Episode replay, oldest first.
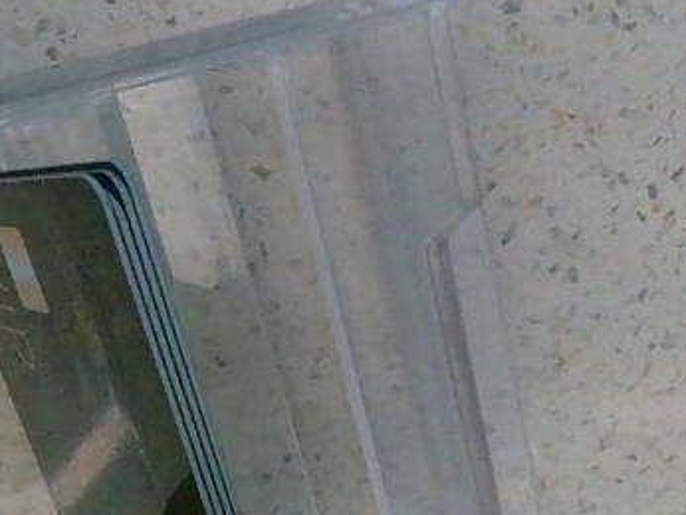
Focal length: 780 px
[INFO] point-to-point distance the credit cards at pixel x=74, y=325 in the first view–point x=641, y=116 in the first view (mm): 123
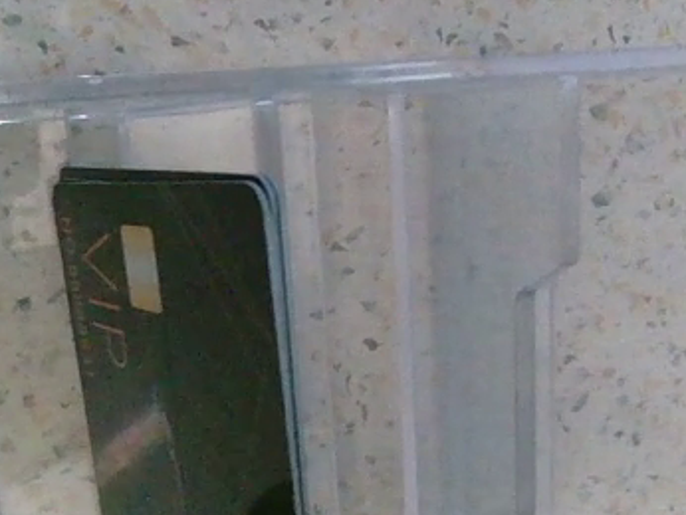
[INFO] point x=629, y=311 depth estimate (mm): 166
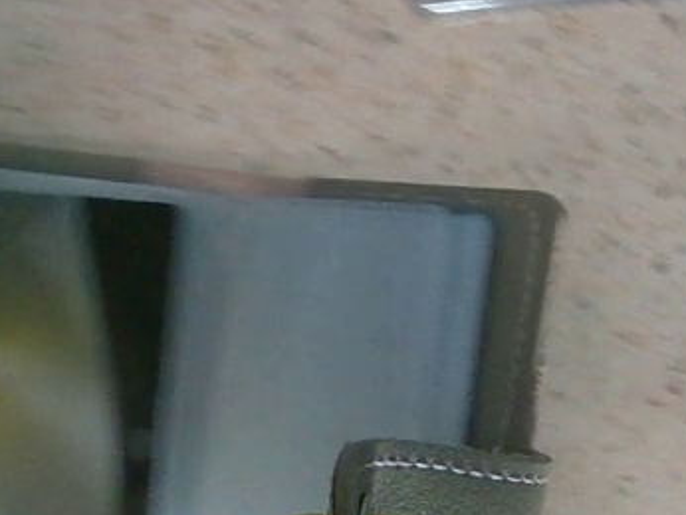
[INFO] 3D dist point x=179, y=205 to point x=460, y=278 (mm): 67
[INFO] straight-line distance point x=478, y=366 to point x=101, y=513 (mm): 94
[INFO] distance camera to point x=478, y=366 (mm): 173
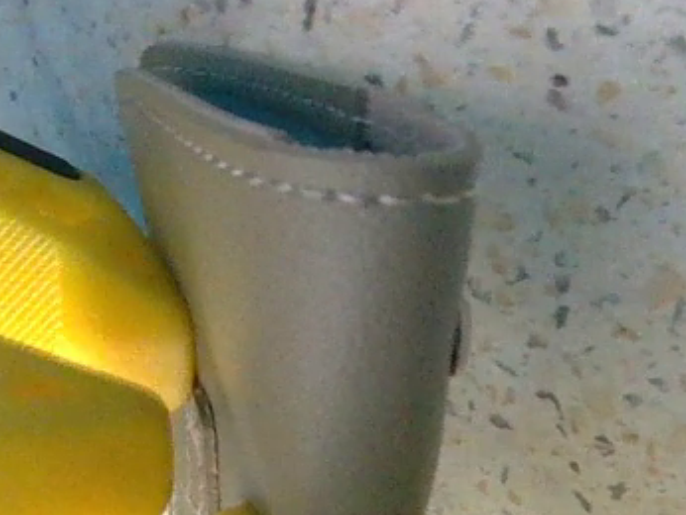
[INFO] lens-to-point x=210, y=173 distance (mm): 76
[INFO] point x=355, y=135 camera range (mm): 95
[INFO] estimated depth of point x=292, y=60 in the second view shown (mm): 133
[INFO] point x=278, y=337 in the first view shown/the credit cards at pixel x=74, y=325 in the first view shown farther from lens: point x=278, y=337 in the first view shown
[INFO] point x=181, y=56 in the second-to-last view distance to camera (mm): 183
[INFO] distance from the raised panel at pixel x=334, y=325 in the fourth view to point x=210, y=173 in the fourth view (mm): 22
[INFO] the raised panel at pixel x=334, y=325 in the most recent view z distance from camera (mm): 65
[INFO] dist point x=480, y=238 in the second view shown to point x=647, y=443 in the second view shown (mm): 66
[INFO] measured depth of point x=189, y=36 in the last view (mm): 116
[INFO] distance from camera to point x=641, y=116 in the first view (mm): 160
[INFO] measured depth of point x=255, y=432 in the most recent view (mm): 77
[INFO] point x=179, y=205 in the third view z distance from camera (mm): 180
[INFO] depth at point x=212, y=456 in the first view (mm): 77
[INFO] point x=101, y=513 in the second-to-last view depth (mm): 181
